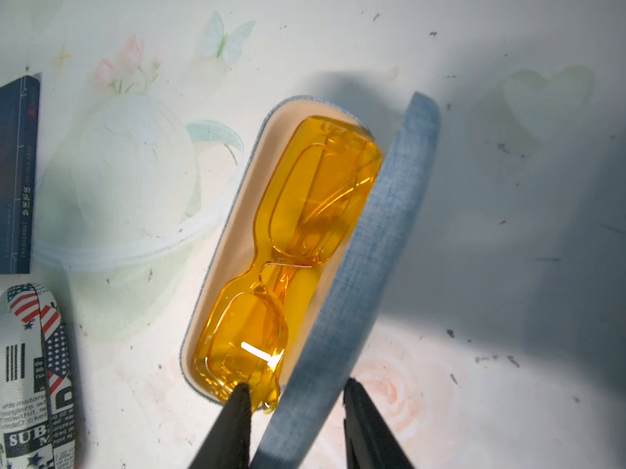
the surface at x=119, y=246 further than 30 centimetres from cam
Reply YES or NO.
NO
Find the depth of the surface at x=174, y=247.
19 centimetres
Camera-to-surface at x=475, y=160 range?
14 centimetres
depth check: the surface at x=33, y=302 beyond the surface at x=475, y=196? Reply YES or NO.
YES
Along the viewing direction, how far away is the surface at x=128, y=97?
22 centimetres
